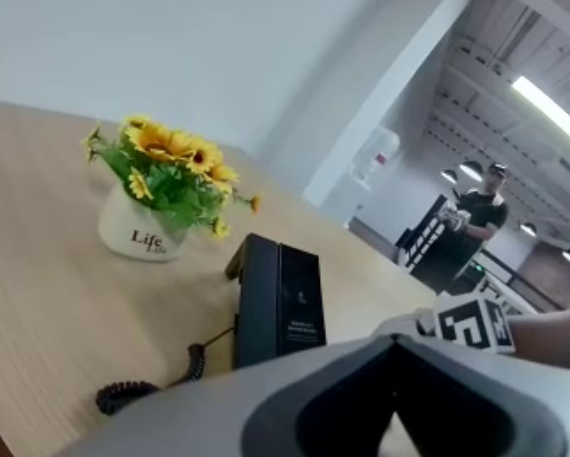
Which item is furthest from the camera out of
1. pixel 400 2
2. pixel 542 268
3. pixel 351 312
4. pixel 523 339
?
pixel 542 268

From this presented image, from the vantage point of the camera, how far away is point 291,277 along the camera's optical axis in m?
0.377

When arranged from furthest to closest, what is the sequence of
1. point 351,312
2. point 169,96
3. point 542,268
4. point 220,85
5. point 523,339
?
1. point 542,268
2. point 220,85
3. point 169,96
4. point 351,312
5. point 523,339

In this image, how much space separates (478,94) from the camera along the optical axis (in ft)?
8.974

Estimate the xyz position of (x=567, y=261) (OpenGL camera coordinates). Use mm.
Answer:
(4765, -699, -2928)

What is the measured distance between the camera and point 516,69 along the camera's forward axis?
6.242ft

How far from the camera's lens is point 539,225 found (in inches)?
123.78

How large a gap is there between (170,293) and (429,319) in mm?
317

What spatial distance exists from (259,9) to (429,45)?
117.2 centimetres

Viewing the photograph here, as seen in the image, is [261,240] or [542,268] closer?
[261,240]

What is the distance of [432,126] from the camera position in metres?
3.703

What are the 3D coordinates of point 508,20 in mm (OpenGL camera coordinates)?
(1862, 1953, -1431)

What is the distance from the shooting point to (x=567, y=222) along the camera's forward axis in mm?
2853

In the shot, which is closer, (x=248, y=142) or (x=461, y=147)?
(x=248, y=142)

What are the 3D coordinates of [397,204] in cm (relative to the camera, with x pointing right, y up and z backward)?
(183.3, 39.4, -414.0)

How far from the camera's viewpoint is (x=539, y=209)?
3.115 m

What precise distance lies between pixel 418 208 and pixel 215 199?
4280 mm

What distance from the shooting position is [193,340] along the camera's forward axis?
0.308 metres

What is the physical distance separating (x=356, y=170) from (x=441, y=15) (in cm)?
123.0

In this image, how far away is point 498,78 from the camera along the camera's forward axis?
7.510 feet

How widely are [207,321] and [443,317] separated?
0.919 ft

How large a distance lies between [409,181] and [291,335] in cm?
428.1

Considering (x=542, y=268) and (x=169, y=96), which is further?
(x=542, y=268)
